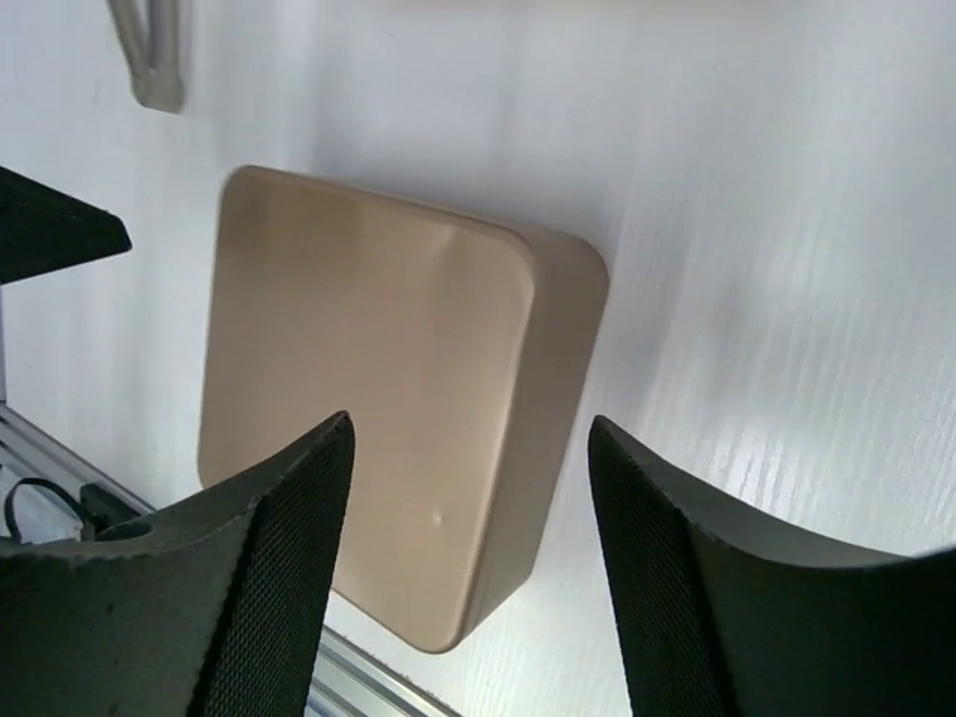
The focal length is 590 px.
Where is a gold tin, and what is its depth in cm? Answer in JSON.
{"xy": [381, 374], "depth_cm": 23.7}
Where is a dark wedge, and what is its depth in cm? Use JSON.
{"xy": [53, 230], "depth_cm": 19.5}
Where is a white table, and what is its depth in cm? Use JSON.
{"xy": [777, 253], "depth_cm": 21.4}
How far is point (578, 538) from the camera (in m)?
0.274
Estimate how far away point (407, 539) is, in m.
0.242
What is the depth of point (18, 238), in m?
0.190
